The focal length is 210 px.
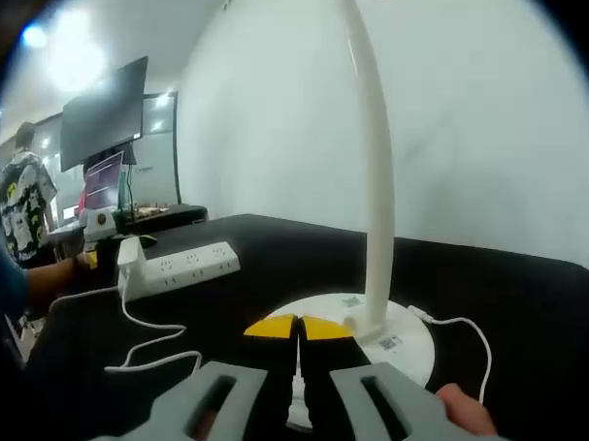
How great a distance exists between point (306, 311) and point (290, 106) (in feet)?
2.045

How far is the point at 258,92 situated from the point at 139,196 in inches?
87.81

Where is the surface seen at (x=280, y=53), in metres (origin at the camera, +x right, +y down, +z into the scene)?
(-0.053, -0.614, 0.569)

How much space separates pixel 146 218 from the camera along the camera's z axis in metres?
1.169

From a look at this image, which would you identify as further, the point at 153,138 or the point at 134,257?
the point at 153,138

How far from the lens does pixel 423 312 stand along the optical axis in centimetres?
14.6

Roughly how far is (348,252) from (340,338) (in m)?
0.282

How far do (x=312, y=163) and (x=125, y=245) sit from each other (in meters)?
0.510

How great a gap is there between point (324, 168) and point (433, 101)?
0.342 metres

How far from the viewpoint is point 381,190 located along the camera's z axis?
11.2 cm

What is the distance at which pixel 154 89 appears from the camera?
1.751 m

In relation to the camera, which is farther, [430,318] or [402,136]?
[402,136]

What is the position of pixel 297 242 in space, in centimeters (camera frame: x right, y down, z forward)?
(0.6, 4.7, 43.1)

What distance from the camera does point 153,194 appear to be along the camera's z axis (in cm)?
213.4

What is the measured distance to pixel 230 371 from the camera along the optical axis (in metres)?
0.053

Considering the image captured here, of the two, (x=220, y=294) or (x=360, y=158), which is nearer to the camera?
(x=220, y=294)

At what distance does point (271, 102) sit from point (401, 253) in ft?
2.171

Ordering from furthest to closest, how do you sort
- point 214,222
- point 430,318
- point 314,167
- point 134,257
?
point 214,222 > point 314,167 > point 134,257 > point 430,318

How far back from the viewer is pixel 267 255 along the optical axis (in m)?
0.370

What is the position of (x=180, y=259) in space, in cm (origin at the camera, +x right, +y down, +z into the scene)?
(-17.7, 6.0, 28.1)

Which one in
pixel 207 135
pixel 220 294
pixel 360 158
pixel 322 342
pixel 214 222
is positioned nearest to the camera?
pixel 322 342

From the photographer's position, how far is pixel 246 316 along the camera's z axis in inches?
7.62

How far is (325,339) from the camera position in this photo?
0.078 m
